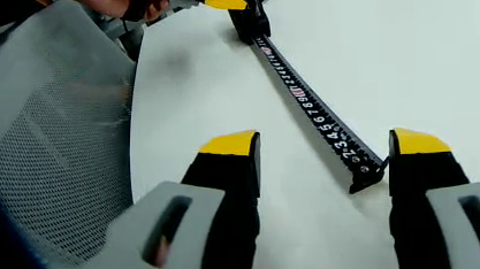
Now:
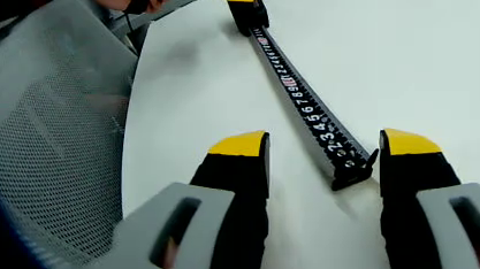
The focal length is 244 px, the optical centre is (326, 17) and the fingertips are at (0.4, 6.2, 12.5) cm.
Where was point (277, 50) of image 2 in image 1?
[283, 60]
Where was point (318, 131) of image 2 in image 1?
[332, 140]
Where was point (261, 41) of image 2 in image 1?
[265, 51]
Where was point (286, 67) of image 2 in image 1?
[293, 77]
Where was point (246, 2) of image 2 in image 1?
[241, 10]
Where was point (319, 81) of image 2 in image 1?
[325, 89]
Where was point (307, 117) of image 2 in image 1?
[320, 127]
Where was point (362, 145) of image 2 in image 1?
[374, 151]
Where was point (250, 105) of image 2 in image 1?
[256, 112]
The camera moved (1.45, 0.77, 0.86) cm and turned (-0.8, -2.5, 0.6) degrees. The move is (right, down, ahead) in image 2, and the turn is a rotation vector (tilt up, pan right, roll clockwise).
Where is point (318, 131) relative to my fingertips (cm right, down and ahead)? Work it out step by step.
In image 1: (332, 140)
Lens distortion: large, but it has little effect on this depth
With the camera's turn undone = (332, 140) rotated by (0.8, 2.5, -0.6) degrees = (344, 136)
Disparity in x = 344 - 318 = 26 px
Pixels from centre = 344 - 326 = 18 px
Depth = (focal length × move right - pixels from centre × move ahead) / disparity = (244 × 1.45 - 18 × 0.86) / 26 = (353.8 - 15.48) / 26 = 338.32 / 26 = 13.0 cm
Right of the camera ≈ -0.4 cm
Down from the camera ≈ 6.6 cm
From the fingertips = (right, down, depth) - fingertips = (-0.4, 6.6, 13.0) - (0.4, 6.2, 12.5) = (-0.8, 0.4, 0.5) cm
Would closing now pinch that exact spot? yes
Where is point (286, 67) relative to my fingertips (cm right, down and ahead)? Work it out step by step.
In image 1: (293, 77)
Lens distortion: too large to triangulate
Depth ≈ 21.5 cm
Right of the camera = (x - centre x) × depth / focal length = (286 - 326) × 21.5 / 244 = -3.5 cm
Down from the camera = (y - centre y) × depth / focal length = (67 - 17) × 21.5 / 244 = 4.4 cm
From the fingertips = (right, down, depth) - fingertips = (-3.5, 4.4, 21.5) - (0.4, 6.2, 12.5) = (-3.9, -1.8, 9.0) cm
Would closing now pinch that exact spot? no
